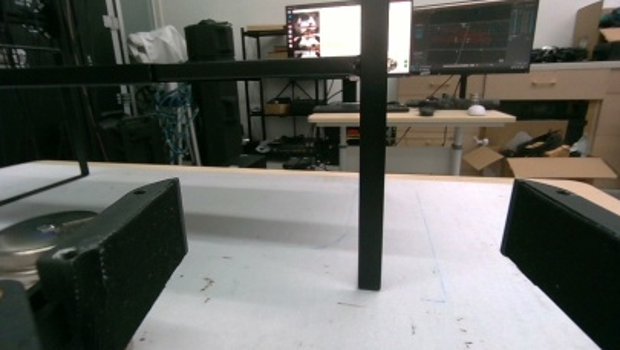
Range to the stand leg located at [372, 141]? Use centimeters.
19.1 cm
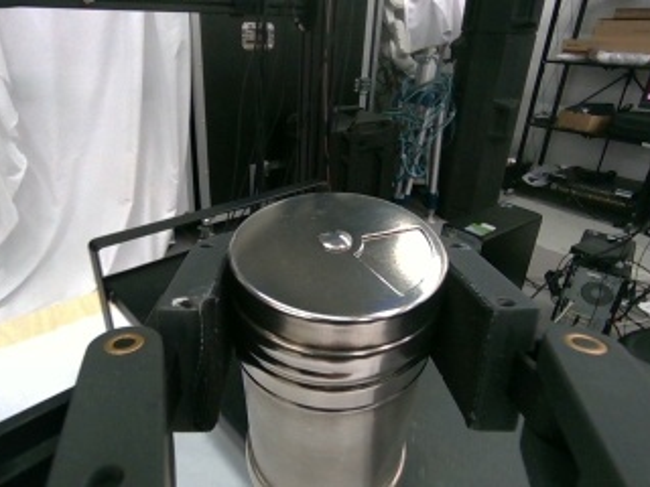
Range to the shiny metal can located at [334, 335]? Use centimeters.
7.2 cm
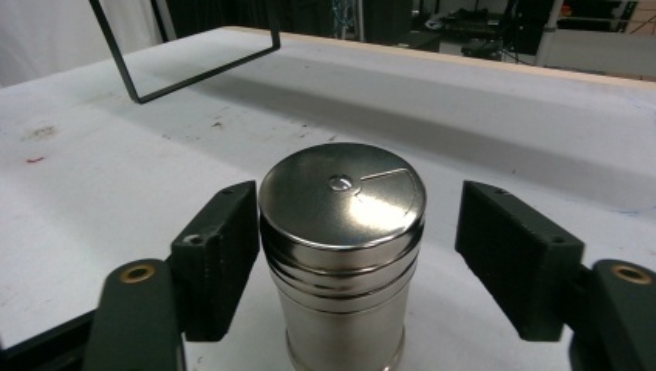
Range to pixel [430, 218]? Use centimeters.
18.4 cm
